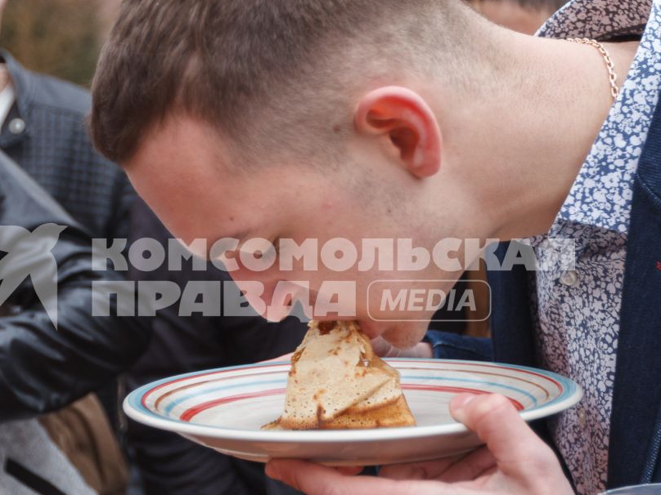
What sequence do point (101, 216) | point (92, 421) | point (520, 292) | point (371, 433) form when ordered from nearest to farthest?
point (371, 433), point (520, 292), point (92, 421), point (101, 216)

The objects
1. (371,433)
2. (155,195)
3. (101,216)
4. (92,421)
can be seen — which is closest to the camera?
(371,433)

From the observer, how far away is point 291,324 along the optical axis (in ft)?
9.80

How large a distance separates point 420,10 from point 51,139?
2.62 meters

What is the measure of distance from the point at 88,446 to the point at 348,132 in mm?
1575

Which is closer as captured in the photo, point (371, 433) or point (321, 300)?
point (371, 433)

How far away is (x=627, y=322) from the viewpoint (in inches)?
60.9

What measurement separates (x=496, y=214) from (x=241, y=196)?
341mm

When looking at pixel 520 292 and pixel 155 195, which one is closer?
pixel 155 195

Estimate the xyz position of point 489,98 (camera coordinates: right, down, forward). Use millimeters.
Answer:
(203, -191, 1577)

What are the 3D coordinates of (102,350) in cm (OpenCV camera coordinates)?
(-46, 21, 242)

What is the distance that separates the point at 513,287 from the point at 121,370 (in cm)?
92

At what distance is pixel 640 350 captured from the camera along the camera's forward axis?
1524mm

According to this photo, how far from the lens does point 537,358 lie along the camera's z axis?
196cm

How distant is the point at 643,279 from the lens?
1512 mm

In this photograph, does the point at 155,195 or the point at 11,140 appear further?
the point at 11,140

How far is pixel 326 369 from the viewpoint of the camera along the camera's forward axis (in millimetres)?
1734

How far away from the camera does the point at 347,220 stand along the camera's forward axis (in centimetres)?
154

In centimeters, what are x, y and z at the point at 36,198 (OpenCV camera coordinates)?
(-61, -10, 249)

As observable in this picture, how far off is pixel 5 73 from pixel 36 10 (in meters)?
5.01

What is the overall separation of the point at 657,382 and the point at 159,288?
165 centimetres

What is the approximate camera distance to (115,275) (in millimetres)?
2592

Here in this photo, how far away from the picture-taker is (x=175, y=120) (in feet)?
5.07
